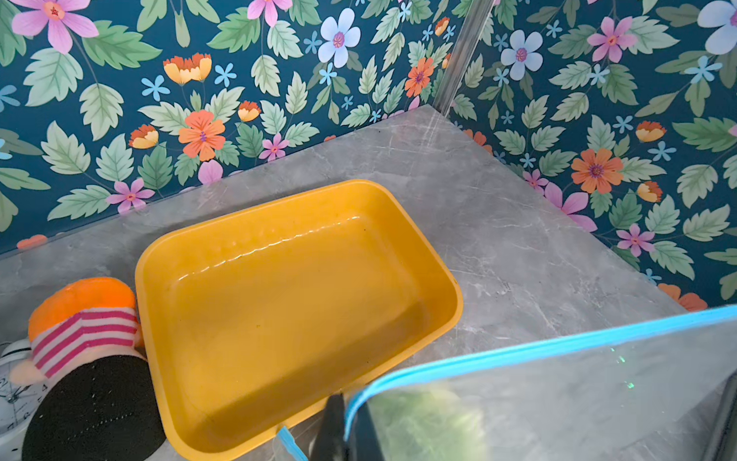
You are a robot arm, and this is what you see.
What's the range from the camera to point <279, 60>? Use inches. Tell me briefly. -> From the viewpoint of this photo, point <279, 60> is 19.7 inches away.
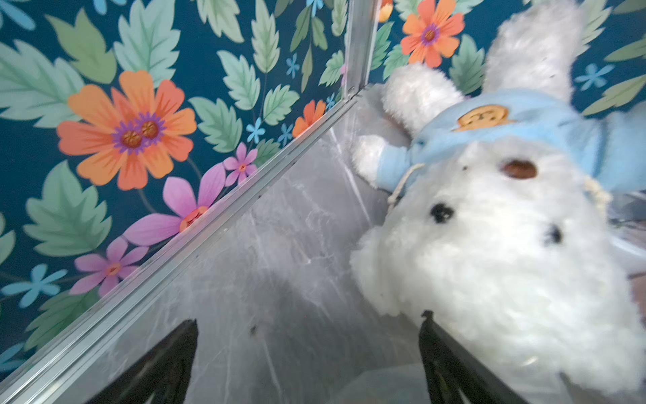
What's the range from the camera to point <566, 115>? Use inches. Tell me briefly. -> From the viewpoint of this photo, point <566, 115> is 5.8 inches away.
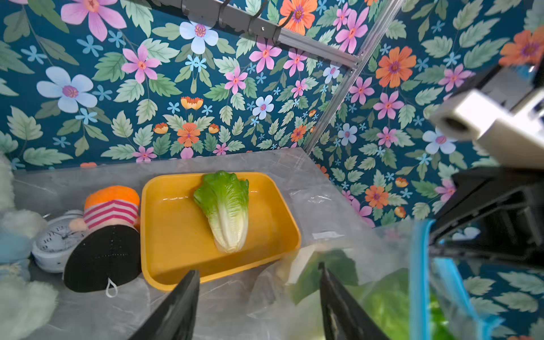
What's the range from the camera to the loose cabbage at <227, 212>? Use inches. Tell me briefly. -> From the viewpoint of this photo, the loose cabbage at <227, 212> is 17.3 inches away.
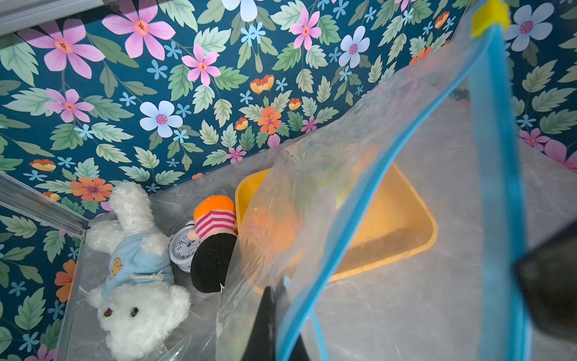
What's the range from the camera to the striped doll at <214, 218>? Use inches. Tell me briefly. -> From the viewpoint of this photo, the striped doll at <214, 218> is 15.6 inches away.
